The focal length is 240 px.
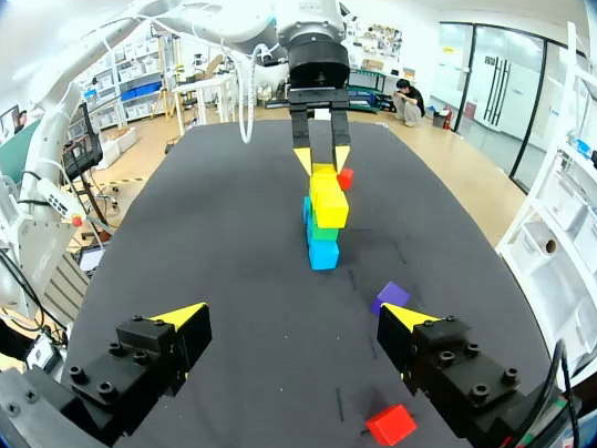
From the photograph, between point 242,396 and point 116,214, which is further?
point 116,214

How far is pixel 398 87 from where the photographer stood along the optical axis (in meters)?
3.130

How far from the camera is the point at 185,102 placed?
8.885ft

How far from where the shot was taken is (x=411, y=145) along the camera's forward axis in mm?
2709

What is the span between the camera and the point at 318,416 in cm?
16.0

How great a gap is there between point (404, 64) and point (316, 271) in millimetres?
5158

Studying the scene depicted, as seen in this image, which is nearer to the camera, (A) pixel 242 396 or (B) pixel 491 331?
(A) pixel 242 396

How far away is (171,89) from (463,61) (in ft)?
18.031

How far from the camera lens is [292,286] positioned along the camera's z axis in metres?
0.271

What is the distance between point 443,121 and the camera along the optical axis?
3.627 metres

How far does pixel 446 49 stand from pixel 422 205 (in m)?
5.338

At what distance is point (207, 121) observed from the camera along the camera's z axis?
2841mm

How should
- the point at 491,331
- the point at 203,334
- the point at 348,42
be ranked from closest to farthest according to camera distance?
the point at 203,334 < the point at 491,331 < the point at 348,42

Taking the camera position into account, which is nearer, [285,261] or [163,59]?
[285,261]

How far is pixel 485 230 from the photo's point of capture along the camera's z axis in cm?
153.1

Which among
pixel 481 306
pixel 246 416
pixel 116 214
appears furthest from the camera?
pixel 116 214

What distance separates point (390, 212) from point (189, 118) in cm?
370.4

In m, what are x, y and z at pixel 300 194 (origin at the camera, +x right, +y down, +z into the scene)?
(0.004, -0.052, 0.410)

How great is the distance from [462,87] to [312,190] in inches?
202.39

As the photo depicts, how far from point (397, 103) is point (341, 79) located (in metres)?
4.035

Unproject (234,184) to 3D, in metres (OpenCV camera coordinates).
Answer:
(-0.122, -0.075, 0.429)

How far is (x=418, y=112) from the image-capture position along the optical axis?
3.194 metres

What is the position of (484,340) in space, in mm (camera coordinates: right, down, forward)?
(237, 150, 200)
